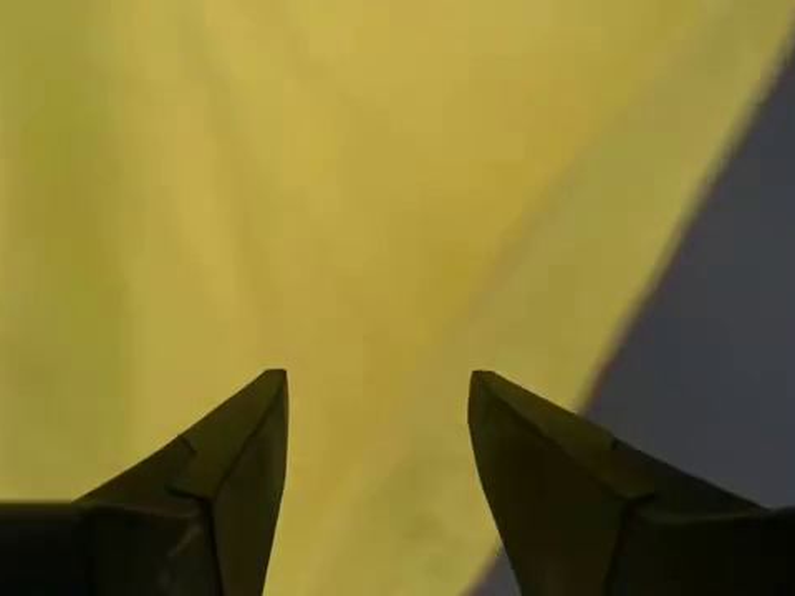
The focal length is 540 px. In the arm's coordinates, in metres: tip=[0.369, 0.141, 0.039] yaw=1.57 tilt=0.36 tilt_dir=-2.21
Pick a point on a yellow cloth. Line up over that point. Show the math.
Yellow cloth: at (55, 197)
Spot straight below the gripper: (418, 357)
Error right in the picture ~ -0.111 m
Error up in the picture ~ 0.045 m
Picture right, in the arm's axes = (cos(yaw), sin(yaw)) = (cos(1.57), sin(1.57)) = (0.001, 1.000)
Picture up, in the arm's axes = (-sin(yaw), cos(yaw)) = (-1.000, 0.001)
Move = error right * picture right + error up * picture up = -0.111 * (0.001, 1.000) + 0.045 * (-1.000, 0.001) = (-0.045, -0.111) m
Target = tip + move = (0.369, 0.141) + (-0.045, -0.111) = (0.324, 0.030) m
Distance to move = sqrt((-0.045)**2 + (-0.111)**2) = 0.120 m
Lined up before the move (within 0.02 m)? 0.120 >= 0.02, so no
